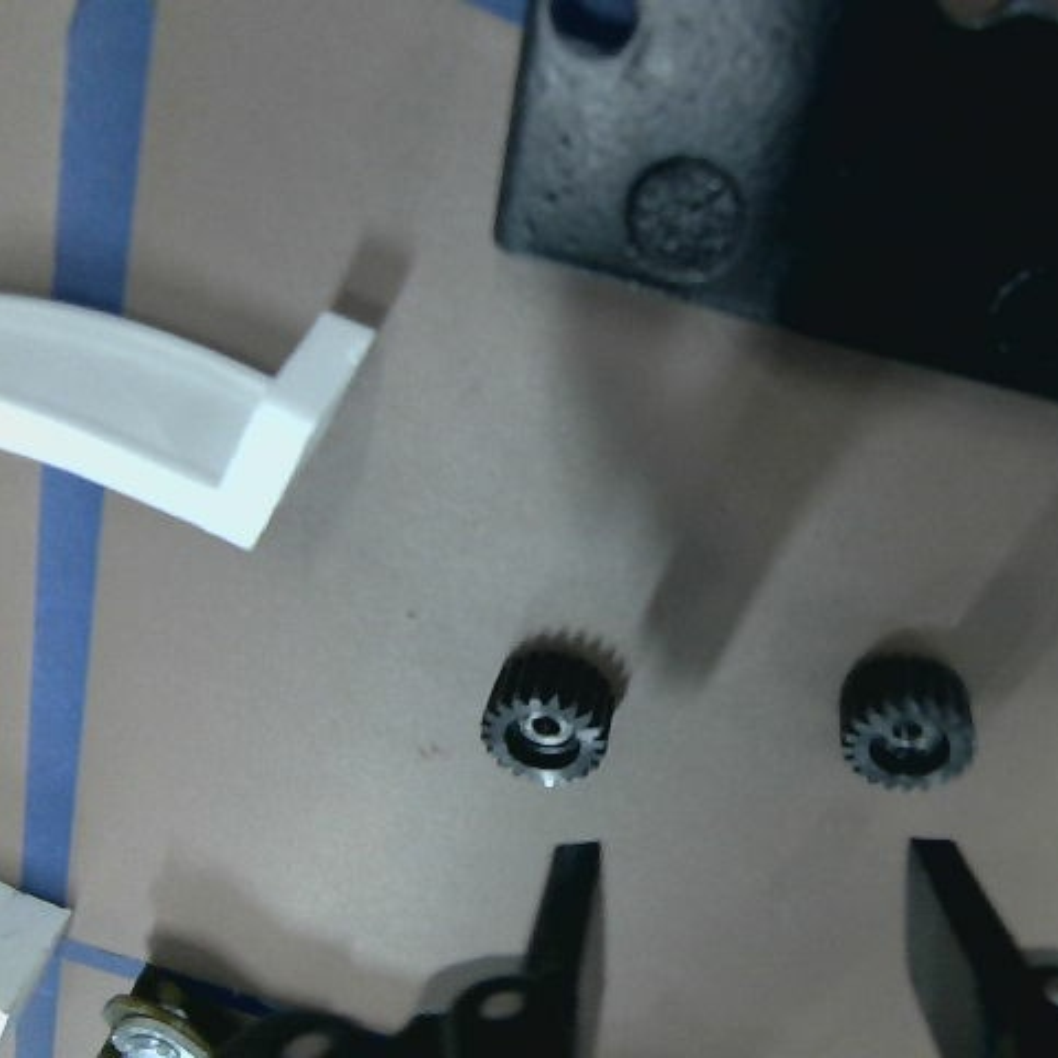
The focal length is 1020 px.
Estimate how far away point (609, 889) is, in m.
0.21
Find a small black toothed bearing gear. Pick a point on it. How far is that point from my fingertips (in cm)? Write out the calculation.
Where the fingertips would meet: pixel (752, 898), depth: about 16.0 cm
Small black toothed bearing gear: pixel (904, 706), depth: about 16.3 cm
Forward = object depth - fingertip depth = 16.3 - 16.0 = 0.3 cm
Right of the fingertips: about 2.5 cm
Down from the fingertips: about -3.0 cm
Straight-line distance = sqrt(forward^2 + right^2 + down^2) = sqrt(0.3^2 + 2.5^2 + (-3.0)^2) = 3.9 cm
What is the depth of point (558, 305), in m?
0.14
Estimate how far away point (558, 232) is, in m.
0.12
